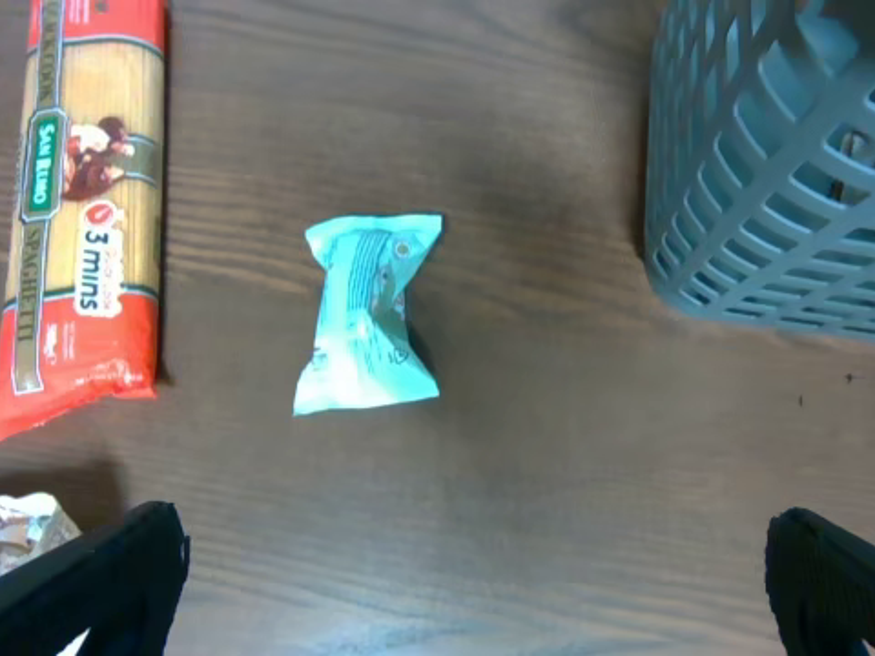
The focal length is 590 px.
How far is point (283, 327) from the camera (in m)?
0.369
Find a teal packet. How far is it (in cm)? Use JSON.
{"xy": [367, 372], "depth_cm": 32.3}
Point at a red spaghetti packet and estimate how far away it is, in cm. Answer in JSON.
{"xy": [79, 321], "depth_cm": 32.9}
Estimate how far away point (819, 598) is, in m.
0.080
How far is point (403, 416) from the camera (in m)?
0.357
